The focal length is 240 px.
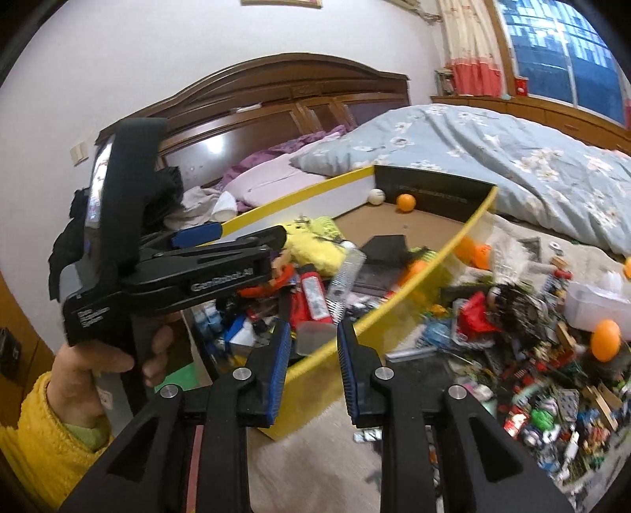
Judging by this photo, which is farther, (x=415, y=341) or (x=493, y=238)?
(x=493, y=238)

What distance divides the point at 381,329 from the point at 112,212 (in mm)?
190

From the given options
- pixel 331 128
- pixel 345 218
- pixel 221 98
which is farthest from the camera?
pixel 331 128

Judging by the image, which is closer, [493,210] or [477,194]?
[493,210]

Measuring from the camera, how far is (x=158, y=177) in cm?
55.2

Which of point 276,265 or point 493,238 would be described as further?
point 493,238

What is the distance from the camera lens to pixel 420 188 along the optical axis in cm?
47.6

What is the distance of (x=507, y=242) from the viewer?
20.7 cm

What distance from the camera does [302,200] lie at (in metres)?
0.47

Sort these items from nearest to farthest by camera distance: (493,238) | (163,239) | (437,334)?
(163,239), (437,334), (493,238)

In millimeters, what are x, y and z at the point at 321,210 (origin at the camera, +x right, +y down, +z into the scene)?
(12, -117, 506)

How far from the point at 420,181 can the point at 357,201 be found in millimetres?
159

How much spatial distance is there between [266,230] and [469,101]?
247.2 centimetres

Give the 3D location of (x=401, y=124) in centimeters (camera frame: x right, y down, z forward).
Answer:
(33.0, -54.2, 77.5)

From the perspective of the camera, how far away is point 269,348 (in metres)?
0.10

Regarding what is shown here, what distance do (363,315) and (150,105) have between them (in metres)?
1.15

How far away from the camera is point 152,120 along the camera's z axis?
0.08m

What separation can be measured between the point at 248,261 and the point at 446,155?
0.69 metres

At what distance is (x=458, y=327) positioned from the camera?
0.686ft

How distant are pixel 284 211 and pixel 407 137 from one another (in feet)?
1.84

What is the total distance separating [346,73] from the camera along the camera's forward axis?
116.7cm

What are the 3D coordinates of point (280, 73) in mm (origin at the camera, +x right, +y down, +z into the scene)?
(-179, -1003, 965)

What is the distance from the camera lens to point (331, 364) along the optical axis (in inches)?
6.23
